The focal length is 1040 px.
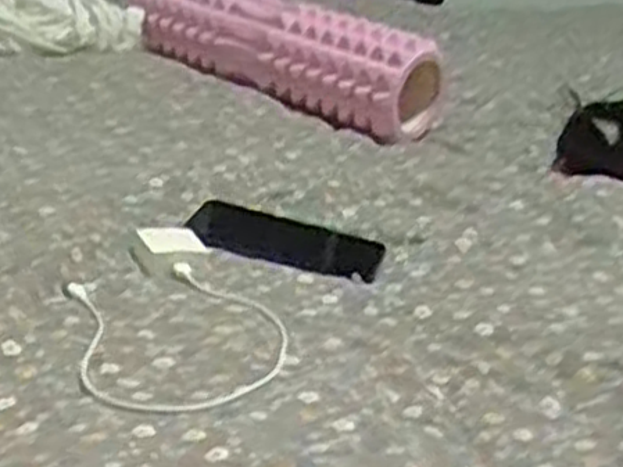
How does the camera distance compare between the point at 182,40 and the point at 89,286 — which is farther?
the point at 182,40

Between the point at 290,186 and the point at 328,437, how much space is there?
425 mm

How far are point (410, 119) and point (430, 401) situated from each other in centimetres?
59.5

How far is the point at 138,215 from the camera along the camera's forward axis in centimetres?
89.6

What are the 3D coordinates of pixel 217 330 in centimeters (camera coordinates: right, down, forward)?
(-6.5, 6.7, 70.9)

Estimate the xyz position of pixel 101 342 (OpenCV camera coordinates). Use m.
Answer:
(-0.138, 0.072, 0.679)

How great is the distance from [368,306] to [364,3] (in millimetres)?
1276

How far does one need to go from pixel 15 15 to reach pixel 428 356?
798 millimetres

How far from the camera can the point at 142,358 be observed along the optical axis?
663 millimetres

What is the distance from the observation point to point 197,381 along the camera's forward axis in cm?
63.4

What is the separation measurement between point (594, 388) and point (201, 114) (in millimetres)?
586

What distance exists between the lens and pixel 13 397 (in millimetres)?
620

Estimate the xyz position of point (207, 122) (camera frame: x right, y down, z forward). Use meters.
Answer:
(-0.115, -0.123, 1.139)

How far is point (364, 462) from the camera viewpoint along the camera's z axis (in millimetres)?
580

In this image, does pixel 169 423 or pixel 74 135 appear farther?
pixel 74 135

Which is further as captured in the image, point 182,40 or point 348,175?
point 182,40

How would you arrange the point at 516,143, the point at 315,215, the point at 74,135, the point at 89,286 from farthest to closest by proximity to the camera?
1. the point at 516,143
2. the point at 74,135
3. the point at 315,215
4. the point at 89,286

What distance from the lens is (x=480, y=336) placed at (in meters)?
0.760

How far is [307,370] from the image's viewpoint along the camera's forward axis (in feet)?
2.194

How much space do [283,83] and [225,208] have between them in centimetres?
36.2

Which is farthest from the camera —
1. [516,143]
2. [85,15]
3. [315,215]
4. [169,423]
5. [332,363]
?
[85,15]

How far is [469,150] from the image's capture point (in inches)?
46.55

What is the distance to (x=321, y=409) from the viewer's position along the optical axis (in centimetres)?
62.3
